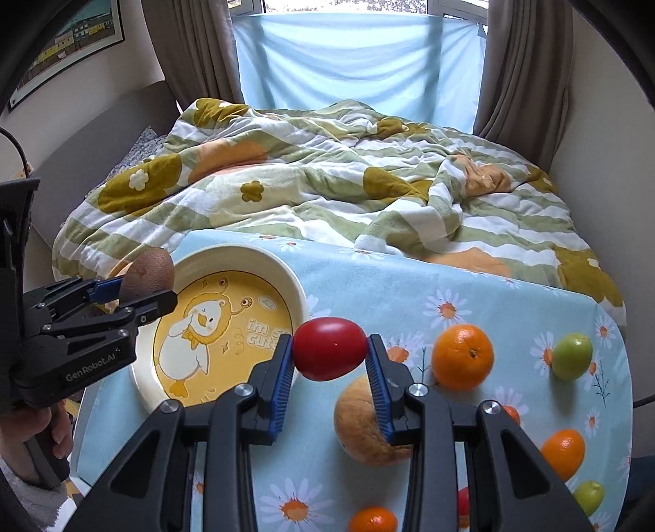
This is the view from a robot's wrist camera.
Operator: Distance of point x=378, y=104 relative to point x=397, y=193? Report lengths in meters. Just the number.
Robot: 0.887
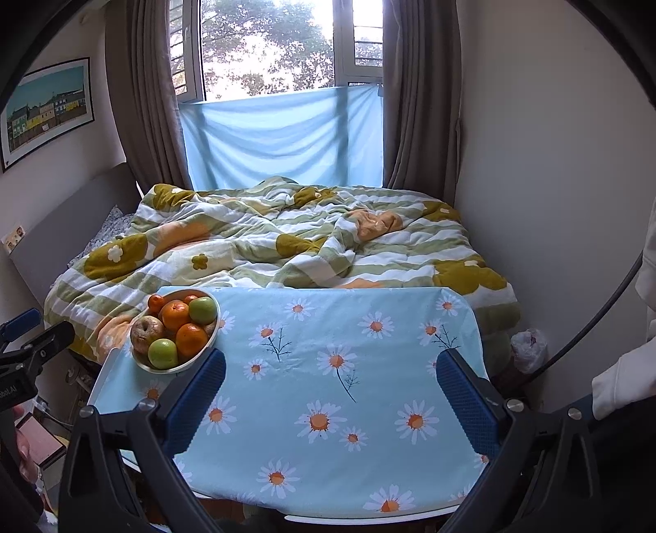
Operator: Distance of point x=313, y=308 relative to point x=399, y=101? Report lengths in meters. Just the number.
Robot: 1.249
